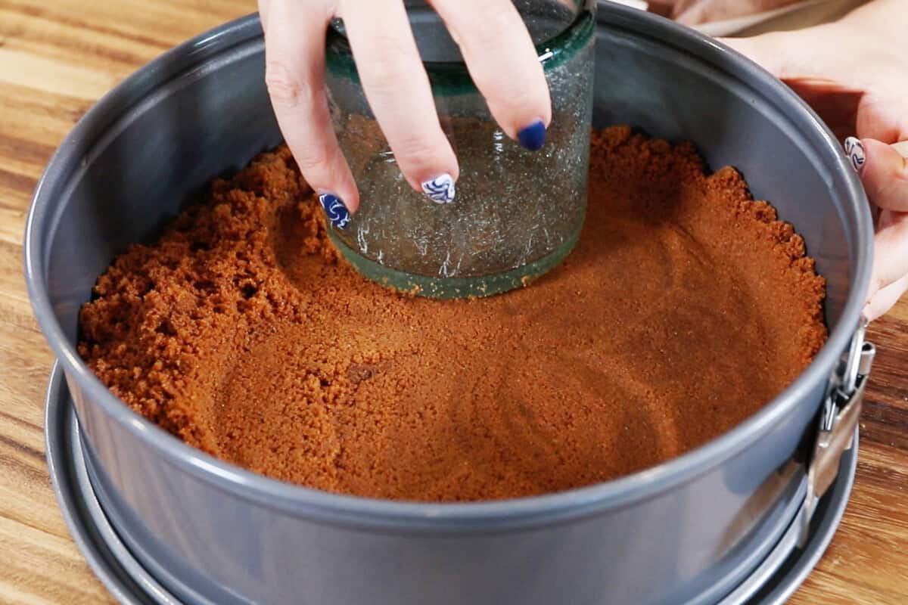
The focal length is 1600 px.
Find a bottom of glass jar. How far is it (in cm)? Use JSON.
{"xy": [455, 283], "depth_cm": 48.3}
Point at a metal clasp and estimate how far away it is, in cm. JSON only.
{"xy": [836, 424], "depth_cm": 40.8}
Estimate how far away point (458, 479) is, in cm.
42.8
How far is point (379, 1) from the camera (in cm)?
39.7
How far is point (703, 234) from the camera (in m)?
0.505
